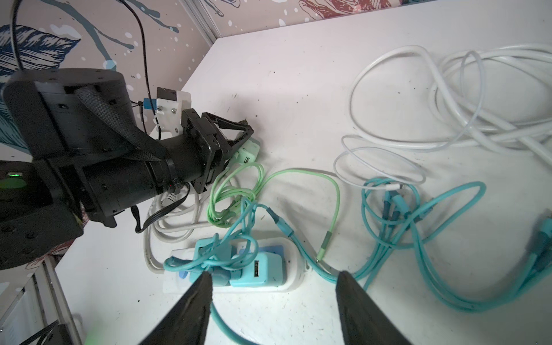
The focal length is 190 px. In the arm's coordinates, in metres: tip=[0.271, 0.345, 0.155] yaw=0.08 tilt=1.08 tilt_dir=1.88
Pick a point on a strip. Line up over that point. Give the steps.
Strip: at (293, 269)
Where the gripper would land: (326, 291)
Offset right in the image ≈ -0.026 m
Offset up in the image ≈ 0.018 m
Image right, in the arm's axes = (cos(yaw), sin(yaw)) = (cos(0.08), sin(0.08)) = (0.997, 0.080)
Image up, in the arm's axes = (-sin(yaw), cos(yaw)) = (-0.080, 0.997)
Move = offset right × image right + offset up × image up = -0.026 × (0.997, 0.080) + 0.018 × (-0.080, 0.997) = (-0.027, 0.016) m
New position = tip + move = (0.271, 0.345) + (-0.027, 0.016) = (0.244, 0.361) m
Length of the move = √((-0.027)² + 0.016²) = 0.031 m
Lined up to begin with (within 0.02 m)? 0.031 ≥ 0.02, so no
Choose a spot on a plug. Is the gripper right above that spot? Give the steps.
Plug: at (249, 153)
Where the gripper would land: (326, 291)
Offset right in the image ≈ -0.084 m
Offset up in the image ≈ 0.170 m
Image right, in the arm's axes = (cos(yaw), sin(yaw)) = (cos(0.08), sin(0.08)) = (0.997, 0.080)
Image up, in the arm's axes = (-sin(yaw), cos(yaw)) = (-0.080, 0.997)
Move = offset right × image right + offset up × image up = -0.084 × (0.997, 0.080) + 0.170 × (-0.080, 0.997) = (-0.097, 0.163) m
New position = tip + move = (0.271, 0.345) + (-0.097, 0.163) = (0.174, 0.508) m
Length of the move = √((-0.097)² + 0.163²) = 0.190 m
Lined up (within 0.02 m)? 0.190 ≥ 0.02, so no
